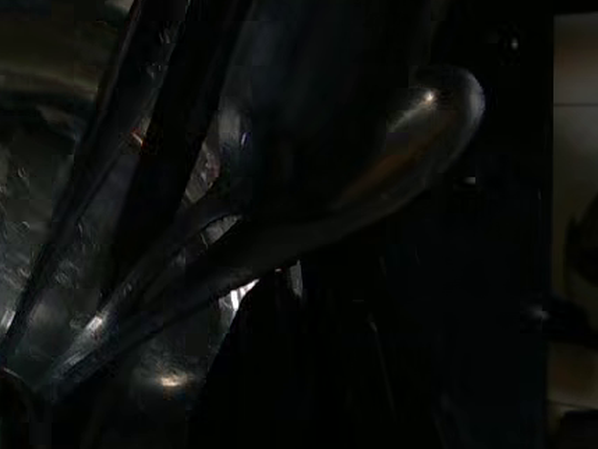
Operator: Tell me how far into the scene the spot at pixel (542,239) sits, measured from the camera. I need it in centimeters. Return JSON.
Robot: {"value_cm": 20.3}
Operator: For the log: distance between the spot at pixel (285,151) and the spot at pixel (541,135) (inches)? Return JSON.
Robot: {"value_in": 6.9}
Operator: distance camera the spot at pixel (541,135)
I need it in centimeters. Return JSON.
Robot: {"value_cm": 22.1}
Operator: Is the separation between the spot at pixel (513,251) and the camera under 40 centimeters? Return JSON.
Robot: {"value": true}
